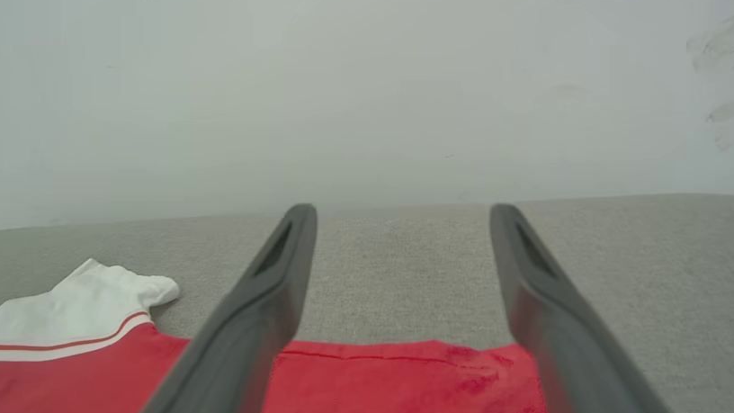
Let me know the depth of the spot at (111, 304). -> I'd estimate 38.5 cm.
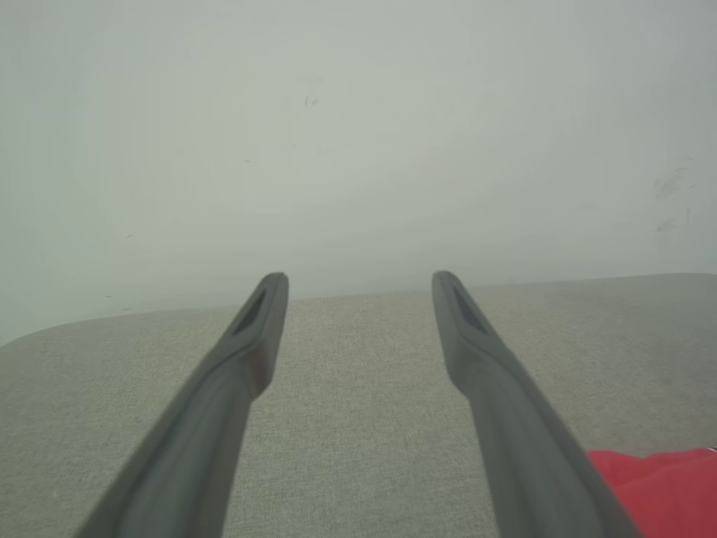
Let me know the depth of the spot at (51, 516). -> I'd estimate 23.4 cm.
